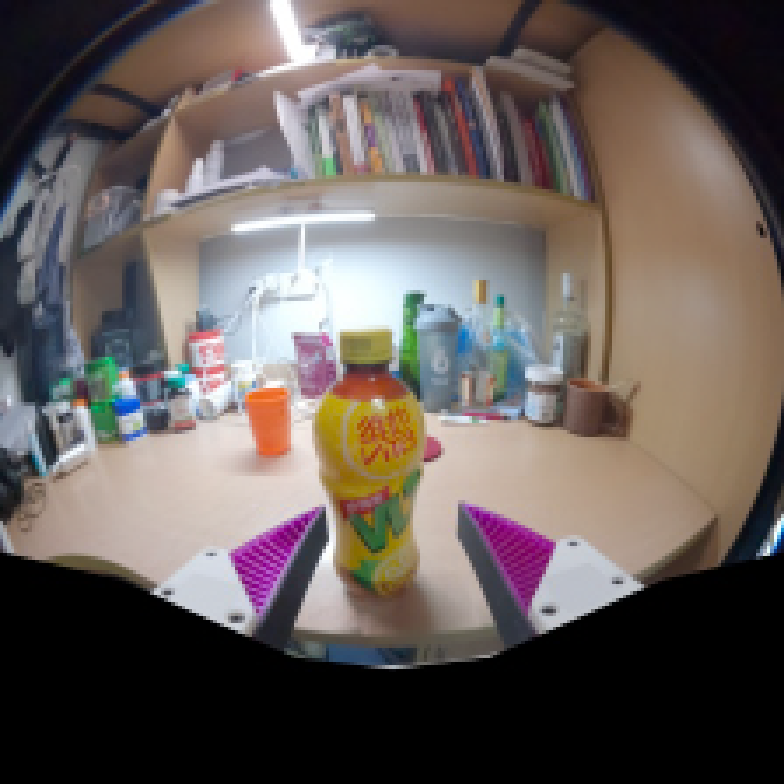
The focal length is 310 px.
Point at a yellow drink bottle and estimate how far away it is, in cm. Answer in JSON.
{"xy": [372, 474], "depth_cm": 16.0}
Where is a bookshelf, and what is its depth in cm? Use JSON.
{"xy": [421, 134], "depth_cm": 44.3}
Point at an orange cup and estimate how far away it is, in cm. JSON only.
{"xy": [267, 418], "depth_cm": 43.0}
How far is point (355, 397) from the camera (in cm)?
16.3
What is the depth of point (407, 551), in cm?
19.7
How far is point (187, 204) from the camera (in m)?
0.39
